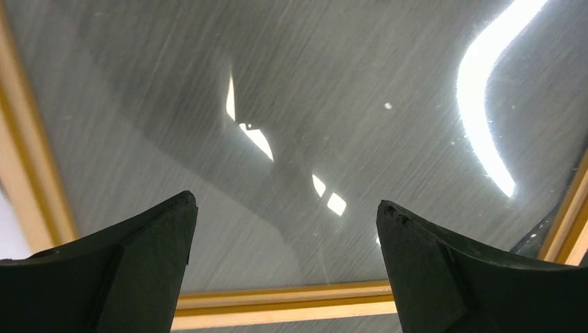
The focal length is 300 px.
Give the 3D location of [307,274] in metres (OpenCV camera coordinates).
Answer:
(0.012, 0.093, 0.260)

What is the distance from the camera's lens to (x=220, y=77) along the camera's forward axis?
18.8cm

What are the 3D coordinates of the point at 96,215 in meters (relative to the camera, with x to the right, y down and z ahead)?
(-0.144, 0.035, 0.216)

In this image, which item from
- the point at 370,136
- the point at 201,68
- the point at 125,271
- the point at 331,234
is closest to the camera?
the point at 125,271

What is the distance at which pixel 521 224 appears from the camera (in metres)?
0.27

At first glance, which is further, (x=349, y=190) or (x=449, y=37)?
(x=349, y=190)

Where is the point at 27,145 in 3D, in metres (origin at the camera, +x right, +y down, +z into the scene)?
(-0.166, -0.014, 0.185)

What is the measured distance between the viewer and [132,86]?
0.18 m

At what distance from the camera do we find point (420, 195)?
241 mm

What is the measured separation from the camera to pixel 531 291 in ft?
0.18

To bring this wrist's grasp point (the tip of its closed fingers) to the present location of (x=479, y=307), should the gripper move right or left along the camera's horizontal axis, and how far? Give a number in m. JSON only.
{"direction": "right", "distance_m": 0.046}

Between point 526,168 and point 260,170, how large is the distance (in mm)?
216

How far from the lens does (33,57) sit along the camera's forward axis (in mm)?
171

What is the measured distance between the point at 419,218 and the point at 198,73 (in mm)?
150

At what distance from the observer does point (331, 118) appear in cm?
20.7

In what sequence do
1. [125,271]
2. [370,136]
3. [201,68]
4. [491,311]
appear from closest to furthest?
[491,311], [125,271], [201,68], [370,136]

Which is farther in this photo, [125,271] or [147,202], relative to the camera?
[147,202]

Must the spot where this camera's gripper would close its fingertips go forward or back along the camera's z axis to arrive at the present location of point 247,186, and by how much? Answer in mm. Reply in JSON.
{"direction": "forward", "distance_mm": 71}

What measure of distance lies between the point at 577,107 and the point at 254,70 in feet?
0.80

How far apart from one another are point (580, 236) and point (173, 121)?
1.134 feet

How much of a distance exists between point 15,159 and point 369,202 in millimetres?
237

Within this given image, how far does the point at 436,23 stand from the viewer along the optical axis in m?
0.19

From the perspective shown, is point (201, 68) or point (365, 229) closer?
point (201, 68)

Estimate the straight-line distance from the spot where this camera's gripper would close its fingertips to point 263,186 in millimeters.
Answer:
75

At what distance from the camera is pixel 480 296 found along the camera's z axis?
0.07m

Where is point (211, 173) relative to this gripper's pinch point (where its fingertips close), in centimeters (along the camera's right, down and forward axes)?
(-5.5, -1.4, 6.3)

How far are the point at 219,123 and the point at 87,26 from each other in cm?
9.0
